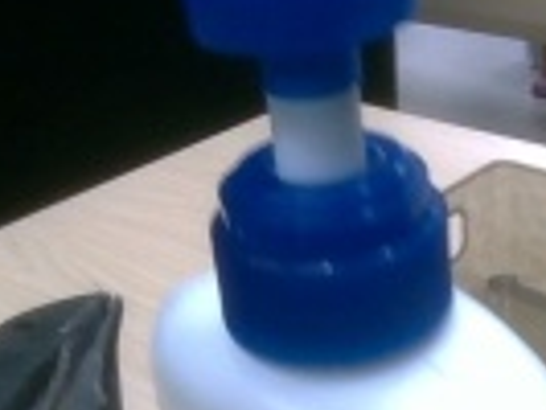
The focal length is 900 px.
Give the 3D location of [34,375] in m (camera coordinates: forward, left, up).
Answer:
(0.081, 0.021, -0.015)

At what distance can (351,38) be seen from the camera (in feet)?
0.370

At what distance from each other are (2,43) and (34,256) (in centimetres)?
88.9

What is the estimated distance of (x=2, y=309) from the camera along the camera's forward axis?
1.892 ft

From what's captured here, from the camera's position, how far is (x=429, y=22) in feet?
6.846

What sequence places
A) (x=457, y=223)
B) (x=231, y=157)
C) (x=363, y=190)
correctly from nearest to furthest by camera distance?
(x=363, y=190)
(x=457, y=223)
(x=231, y=157)

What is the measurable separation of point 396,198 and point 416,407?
0.100 feet

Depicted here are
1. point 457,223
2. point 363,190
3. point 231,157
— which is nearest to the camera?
point 363,190

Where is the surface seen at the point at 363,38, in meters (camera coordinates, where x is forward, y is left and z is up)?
(0.114, -0.012, 0.021)

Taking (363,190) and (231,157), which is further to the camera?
(231,157)

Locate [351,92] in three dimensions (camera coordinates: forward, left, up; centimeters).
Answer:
(12.5, -1.1, 1.5)

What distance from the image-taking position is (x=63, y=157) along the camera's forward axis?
1561 millimetres

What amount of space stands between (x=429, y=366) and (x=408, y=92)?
8.433 feet

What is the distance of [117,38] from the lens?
157.1 cm

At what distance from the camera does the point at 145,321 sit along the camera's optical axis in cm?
54.2

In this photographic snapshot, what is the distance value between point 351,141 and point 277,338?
0.100ft

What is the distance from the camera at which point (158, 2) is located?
5.270 ft

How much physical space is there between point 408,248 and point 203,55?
5.240 feet

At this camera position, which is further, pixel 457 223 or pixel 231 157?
pixel 231 157

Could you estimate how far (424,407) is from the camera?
0.127m

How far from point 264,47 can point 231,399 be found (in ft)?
0.187

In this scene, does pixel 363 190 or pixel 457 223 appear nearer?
pixel 363 190

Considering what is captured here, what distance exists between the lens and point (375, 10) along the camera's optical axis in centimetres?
11.2
